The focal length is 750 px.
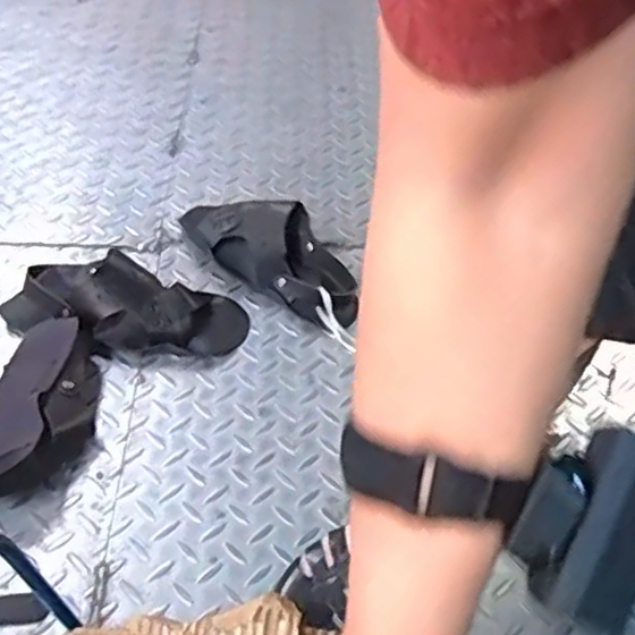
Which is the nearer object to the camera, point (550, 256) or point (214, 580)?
point (550, 256)

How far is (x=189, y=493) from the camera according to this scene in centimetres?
73.7

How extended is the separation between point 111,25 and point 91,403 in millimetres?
844

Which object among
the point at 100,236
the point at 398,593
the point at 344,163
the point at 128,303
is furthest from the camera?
the point at 344,163

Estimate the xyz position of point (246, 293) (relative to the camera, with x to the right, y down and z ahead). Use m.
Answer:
(-0.088, -0.029, 0.920)

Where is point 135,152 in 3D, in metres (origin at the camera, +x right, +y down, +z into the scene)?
(-0.271, -0.244, 1.116)

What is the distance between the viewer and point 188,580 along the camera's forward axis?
67.4cm

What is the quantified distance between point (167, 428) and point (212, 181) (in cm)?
41.5

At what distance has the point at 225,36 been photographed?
1.36 meters

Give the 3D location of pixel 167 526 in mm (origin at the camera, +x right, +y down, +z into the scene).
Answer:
(-147, 204, 712)

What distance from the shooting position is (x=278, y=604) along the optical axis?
38.9 centimetres

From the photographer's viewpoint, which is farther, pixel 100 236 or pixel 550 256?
pixel 100 236

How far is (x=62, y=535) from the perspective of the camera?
692 mm

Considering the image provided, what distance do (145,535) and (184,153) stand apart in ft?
2.03

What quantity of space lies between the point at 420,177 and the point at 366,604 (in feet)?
0.50

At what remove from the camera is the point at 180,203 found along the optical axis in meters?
1.03

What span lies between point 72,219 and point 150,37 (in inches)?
19.35

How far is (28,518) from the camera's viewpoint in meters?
0.70

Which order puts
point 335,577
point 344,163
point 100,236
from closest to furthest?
1. point 335,577
2. point 100,236
3. point 344,163

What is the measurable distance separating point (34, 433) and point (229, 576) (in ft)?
0.77

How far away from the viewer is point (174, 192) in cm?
105.1

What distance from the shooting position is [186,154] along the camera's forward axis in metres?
1.12

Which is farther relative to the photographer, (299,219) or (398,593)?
(299,219)
